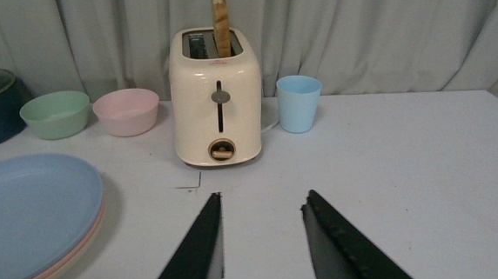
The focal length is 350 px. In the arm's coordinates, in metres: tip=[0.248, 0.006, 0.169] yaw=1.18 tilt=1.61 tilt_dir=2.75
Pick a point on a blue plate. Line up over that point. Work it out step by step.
Blue plate: at (10, 221)
Where the gripper would land: below the image
Gap right in the image ≈ -0.279 m
Gap up in the image ≈ 0.245 m
Image right, in the arm's axes = (cos(yaw), sin(yaw)) = (cos(1.18), sin(1.18)) = (0.381, 0.925)
Image up, in the arm's axes = (-sin(yaw), cos(yaw)) = (-0.925, 0.381)
Move = gap right × image right + gap up × image up = -0.279 × (0.381, 0.925) + 0.245 × (-0.925, 0.381) = (-0.333, -0.165) m
New position = tip + move = (0.248, 0.006) + (-0.333, -0.165) = (-0.085, -0.159) m
Distance to move = √((-0.333)² + (-0.165)²) = 0.372 m
Lined up to begin with (within 0.02 m)? 0.372 ≥ 0.02, so no
